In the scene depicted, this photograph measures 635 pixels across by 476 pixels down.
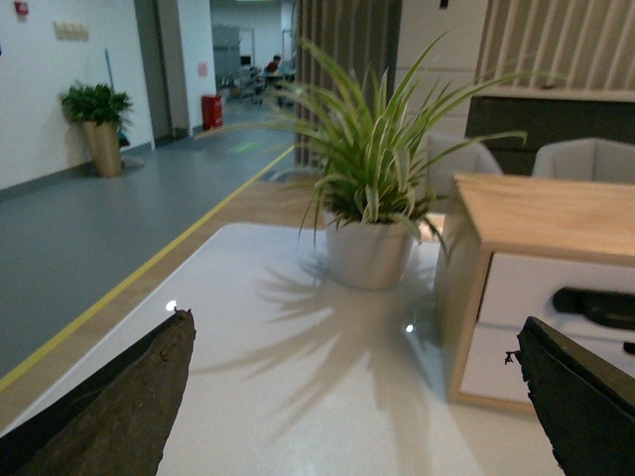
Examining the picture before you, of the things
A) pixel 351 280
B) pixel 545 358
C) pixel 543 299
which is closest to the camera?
pixel 545 358

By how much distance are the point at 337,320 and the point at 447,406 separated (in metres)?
0.207

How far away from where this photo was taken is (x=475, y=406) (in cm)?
46.2

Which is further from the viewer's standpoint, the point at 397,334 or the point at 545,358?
the point at 397,334

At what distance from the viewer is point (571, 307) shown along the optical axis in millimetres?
375

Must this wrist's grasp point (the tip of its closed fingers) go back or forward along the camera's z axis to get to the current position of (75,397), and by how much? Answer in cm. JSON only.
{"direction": "back", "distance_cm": 3.4}

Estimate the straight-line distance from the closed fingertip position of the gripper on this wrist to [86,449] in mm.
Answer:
61

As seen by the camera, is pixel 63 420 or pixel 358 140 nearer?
pixel 63 420

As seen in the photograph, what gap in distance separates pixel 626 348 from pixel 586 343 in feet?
0.120

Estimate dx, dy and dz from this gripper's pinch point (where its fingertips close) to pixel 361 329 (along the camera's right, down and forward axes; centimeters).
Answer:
(5.8, 10.8, 49.4)

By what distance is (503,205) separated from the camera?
0.468m

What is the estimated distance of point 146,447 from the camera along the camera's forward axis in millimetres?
79

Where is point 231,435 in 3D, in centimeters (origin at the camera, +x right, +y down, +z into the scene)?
(-9.2, 20.6, 42.2)

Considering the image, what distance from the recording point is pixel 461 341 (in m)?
0.425

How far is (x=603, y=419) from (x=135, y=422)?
0.288 feet

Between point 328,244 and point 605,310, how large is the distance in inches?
16.76

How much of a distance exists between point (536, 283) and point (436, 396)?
0.191 m

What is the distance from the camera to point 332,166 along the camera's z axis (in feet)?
2.086

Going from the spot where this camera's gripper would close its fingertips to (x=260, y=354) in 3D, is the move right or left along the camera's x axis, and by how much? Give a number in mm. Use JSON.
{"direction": "left", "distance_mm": 86}

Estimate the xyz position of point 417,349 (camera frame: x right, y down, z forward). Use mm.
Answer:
(141, 149, 557)

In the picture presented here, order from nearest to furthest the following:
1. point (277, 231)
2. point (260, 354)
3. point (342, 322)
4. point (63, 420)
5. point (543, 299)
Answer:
point (63, 420) < point (543, 299) < point (260, 354) < point (342, 322) < point (277, 231)

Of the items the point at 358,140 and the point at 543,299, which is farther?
the point at 358,140

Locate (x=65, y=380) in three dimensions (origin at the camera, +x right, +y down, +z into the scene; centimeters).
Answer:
(-31.0, 16.9, 48.4)

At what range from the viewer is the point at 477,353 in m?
0.424

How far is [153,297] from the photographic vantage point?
66.2cm

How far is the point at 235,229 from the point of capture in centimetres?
92.3

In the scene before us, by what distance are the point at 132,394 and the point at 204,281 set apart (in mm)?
663
